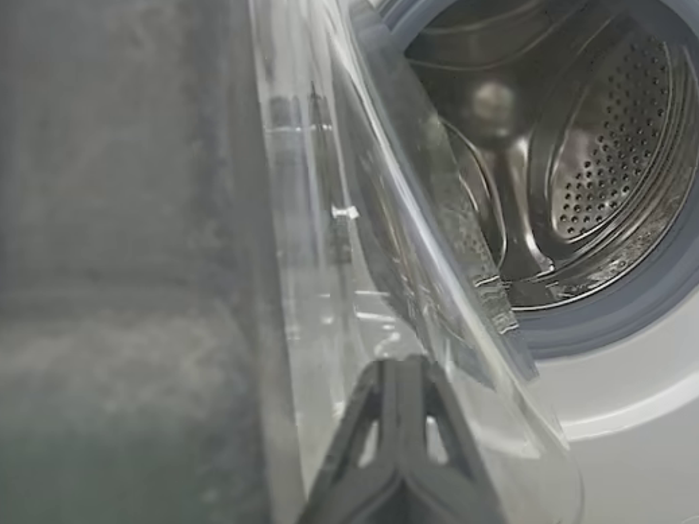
- point (625, 511) camera range: 23.8 inches
- point (679, 282) depth: 21.2 inches
- point (524, 7) range from camera: 31.8 inches
- which farther point (618, 337) vs point (493, 89): point (493, 89)
- point (625, 511) to point (524, 7) straight line: 23.4 inches
- distance camera to point (680, 375): 22.2 inches
- sensor-to-point (574, 334) distance: 22.2 inches
